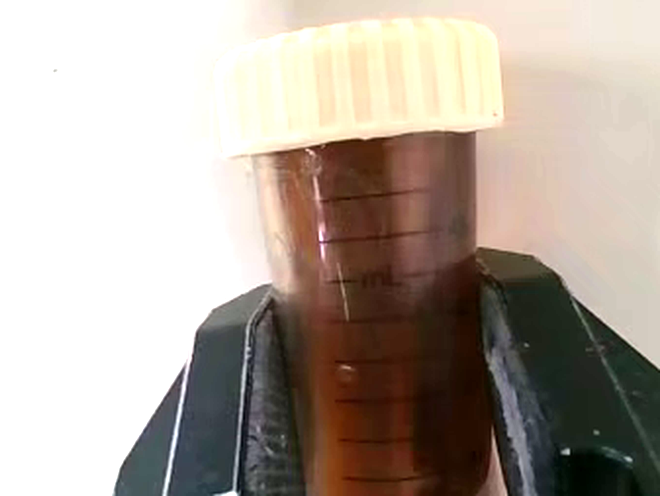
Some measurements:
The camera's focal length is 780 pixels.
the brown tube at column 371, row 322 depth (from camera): 8.6 cm
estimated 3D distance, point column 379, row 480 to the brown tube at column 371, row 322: 1.9 cm
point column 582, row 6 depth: 9.8 cm
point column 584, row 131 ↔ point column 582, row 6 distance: 1.6 cm
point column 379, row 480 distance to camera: 9.0 cm
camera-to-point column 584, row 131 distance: 9.8 cm
